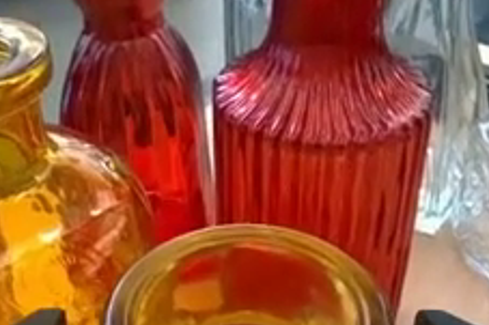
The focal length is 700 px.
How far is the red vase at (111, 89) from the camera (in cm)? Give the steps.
True size ≈ 4.4 cm
Edges: (63, 93), (199, 84)
Size in the image = √((199 − 63)² + (93 − 84)²) = 136 px
Distance from the camera = focal length × true size ÷ size in the image = 700 × 4.4 ÷ 136 = 22.6 cm
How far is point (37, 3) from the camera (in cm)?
322.5
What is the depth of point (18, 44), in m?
0.127
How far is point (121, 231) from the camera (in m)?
0.140
